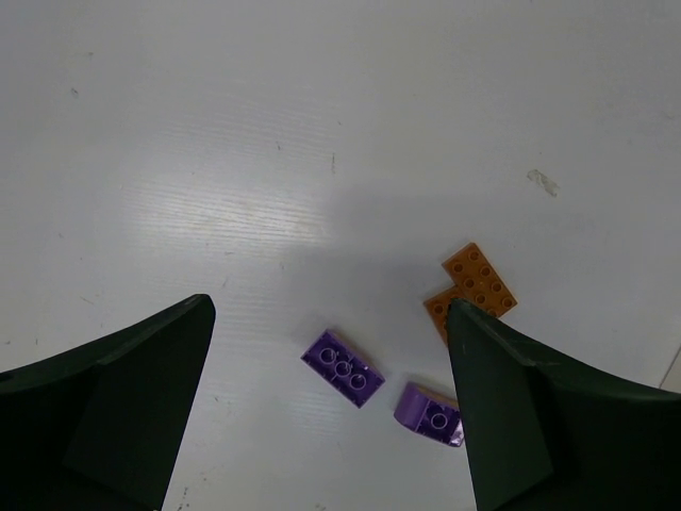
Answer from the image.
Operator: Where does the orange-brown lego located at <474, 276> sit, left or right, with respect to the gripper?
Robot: right
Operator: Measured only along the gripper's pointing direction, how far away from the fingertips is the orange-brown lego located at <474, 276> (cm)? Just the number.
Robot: 12.4
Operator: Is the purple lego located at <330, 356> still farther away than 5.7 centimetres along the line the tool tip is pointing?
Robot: yes
